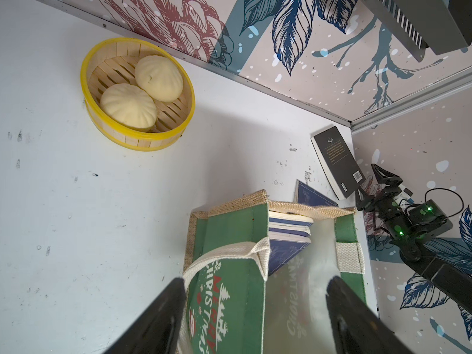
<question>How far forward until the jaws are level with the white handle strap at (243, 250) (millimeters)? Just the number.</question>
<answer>85</answer>
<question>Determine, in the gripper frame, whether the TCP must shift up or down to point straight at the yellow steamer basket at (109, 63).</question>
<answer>up</answer>
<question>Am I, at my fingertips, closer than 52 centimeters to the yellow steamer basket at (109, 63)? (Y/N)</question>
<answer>Y</answer>
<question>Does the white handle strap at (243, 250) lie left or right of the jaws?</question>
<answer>left</answer>
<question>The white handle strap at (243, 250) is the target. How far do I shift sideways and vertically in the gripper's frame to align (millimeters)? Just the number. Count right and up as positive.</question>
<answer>[-12, -68]</answer>
